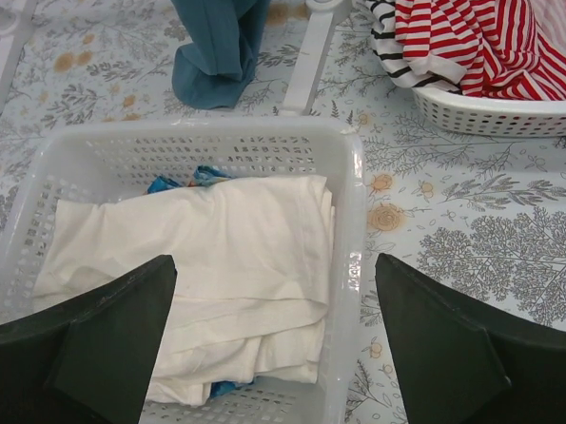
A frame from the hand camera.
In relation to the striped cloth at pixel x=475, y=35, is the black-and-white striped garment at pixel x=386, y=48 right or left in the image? left
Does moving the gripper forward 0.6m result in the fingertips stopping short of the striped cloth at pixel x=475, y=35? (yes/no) no
